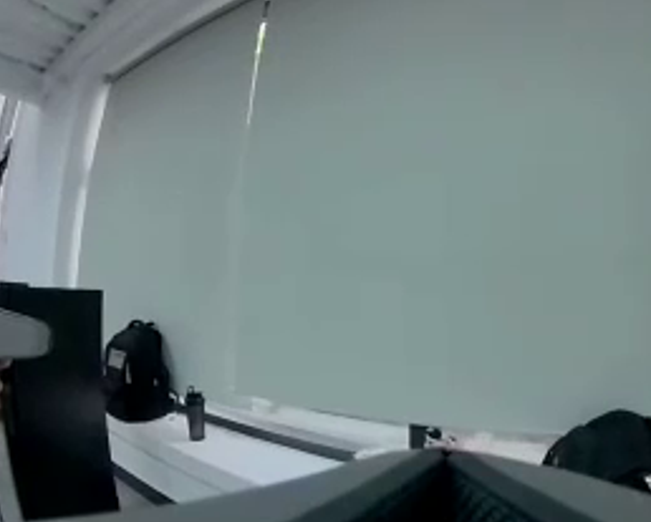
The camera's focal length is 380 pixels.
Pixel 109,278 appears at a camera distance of 2.46 metres.
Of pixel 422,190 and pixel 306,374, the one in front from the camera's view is pixel 422,190.
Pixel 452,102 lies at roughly 1.15 metres from the camera.
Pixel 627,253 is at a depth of 0.82 metres.
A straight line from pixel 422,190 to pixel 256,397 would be 1.07 metres long.
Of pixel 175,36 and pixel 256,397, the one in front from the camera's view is pixel 256,397.
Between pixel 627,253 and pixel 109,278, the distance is 2.75 metres.
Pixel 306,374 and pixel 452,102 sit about 1.10 metres from each other.
